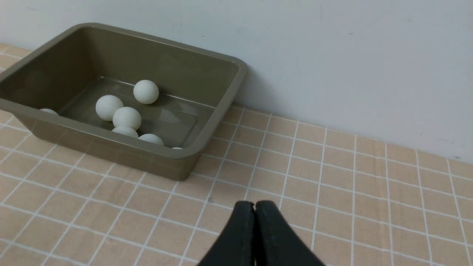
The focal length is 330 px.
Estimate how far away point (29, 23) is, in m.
0.618
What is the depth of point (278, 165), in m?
0.497
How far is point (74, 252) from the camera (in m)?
0.382
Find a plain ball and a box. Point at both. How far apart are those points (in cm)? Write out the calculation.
Plain ball: pixel (127, 117), depth ≈ 49.9 cm
Box: pixel (89, 65), depth ≈ 59.2 cm
Offset in the image plane ≈ 13.9 cm
Depth offset = 59.2 - 49.9 = 9.3 cm
Straight-line distance = √(offset in the image plane² + depth offset²) = √(13.9² + 9.3²) = 16.7 cm
